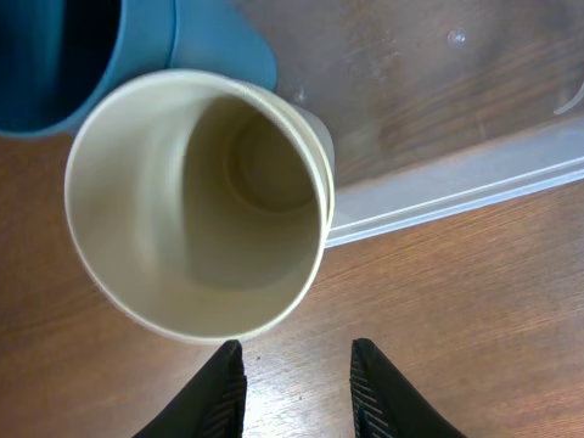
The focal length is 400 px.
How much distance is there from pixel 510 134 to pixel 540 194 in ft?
0.169

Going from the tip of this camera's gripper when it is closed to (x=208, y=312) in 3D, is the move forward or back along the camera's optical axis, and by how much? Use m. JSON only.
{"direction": "forward", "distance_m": 0.068}

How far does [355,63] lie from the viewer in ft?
0.970

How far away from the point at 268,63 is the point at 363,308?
21.7 centimetres

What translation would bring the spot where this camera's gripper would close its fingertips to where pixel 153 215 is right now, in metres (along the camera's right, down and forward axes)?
(-0.064, -0.035, 0.085)

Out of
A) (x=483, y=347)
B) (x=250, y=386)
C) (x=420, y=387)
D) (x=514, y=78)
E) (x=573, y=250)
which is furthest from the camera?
(x=250, y=386)

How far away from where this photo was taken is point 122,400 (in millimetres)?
449

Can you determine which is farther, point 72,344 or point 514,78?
point 72,344

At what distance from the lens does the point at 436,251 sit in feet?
1.049

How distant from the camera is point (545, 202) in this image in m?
0.290

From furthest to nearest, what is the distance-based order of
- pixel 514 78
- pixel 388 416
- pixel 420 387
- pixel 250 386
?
1. pixel 250 386
2. pixel 420 387
3. pixel 514 78
4. pixel 388 416

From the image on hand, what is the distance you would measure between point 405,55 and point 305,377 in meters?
0.299

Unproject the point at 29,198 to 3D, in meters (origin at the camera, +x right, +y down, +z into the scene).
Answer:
(-0.264, -0.020, 0.401)

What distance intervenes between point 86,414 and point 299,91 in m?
0.443

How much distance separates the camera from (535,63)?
0.267 meters

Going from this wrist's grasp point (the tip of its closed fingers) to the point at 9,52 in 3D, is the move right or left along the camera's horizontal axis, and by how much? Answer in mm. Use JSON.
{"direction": "left", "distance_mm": 110}

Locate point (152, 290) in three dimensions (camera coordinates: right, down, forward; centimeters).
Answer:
(-5.8, 3.0, 16.5)

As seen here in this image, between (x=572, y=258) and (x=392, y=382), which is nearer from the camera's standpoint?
(x=392, y=382)

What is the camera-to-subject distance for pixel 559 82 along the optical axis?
0.875ft

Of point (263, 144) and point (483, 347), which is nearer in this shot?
point (263, 144)

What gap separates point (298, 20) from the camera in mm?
296

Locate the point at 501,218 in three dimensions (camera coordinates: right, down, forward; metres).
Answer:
(0.163, 0.000, 0.301)

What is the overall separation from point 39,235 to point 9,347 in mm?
162

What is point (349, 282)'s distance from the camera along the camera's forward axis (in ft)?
1.132

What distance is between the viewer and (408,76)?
0.948ft

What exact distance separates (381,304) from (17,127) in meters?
0.288

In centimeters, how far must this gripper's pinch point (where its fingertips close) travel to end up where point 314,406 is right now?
33.3
